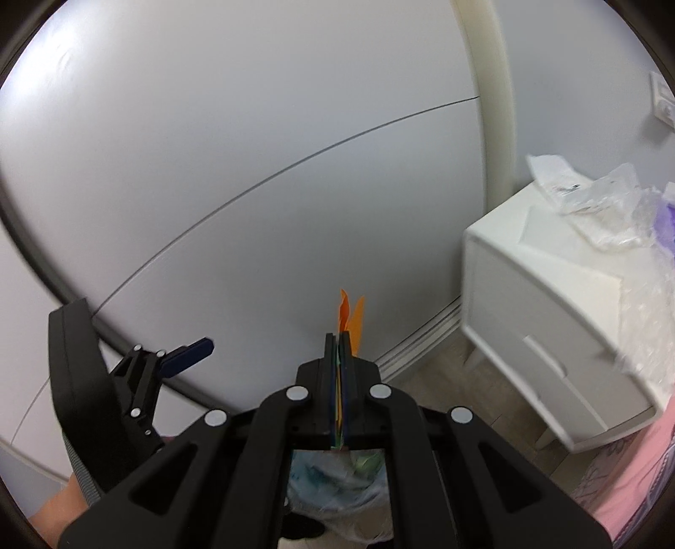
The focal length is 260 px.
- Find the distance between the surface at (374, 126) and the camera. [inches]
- 14.2 inches.
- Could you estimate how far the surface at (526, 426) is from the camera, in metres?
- 0.523 metres.
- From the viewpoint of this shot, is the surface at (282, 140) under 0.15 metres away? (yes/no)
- No.
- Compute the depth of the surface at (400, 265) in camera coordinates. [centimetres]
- 57.7 centimetres.
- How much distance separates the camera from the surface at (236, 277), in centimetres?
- 40.0 centimetres.
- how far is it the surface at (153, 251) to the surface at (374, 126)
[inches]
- 15.2 inches.
